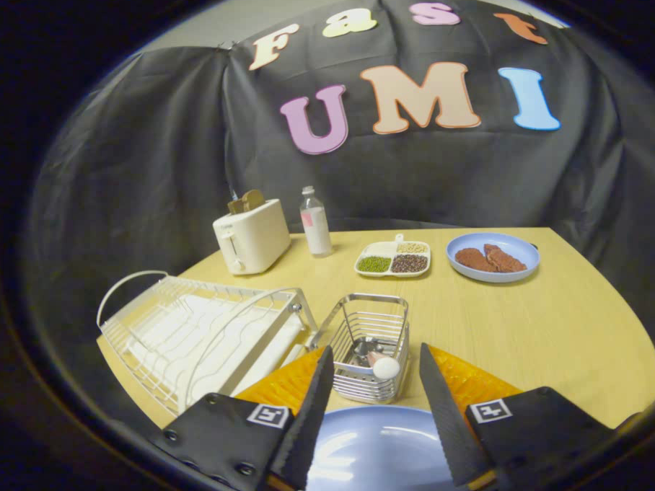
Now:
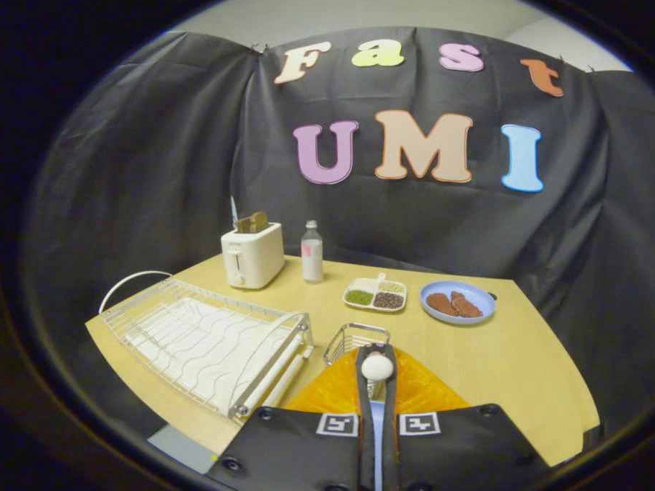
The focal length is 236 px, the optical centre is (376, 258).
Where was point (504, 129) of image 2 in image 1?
[502, 72]
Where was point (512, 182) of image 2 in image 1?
[526, 122]
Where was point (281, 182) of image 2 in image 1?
[278, 161]
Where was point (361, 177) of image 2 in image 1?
[360, 138]
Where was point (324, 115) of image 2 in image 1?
[308, 86]
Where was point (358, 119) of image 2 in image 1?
[343, 82]
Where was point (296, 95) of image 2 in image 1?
[275, 75]
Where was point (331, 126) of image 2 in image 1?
[317, 94]
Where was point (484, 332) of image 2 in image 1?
[531, 288]
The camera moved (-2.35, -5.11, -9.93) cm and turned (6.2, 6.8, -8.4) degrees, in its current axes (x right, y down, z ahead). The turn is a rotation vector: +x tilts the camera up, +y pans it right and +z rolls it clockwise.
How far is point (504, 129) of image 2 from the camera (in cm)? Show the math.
Match in image 1: (502, 72)
Lens distortion: too large to triangulate
Estimated depth ≈ 67.9 cm
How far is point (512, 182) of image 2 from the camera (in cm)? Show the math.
Match in image 1: (526, 122)
Lens distortion: too large to triangulate
Estimated depth ≈ 73.9 cm
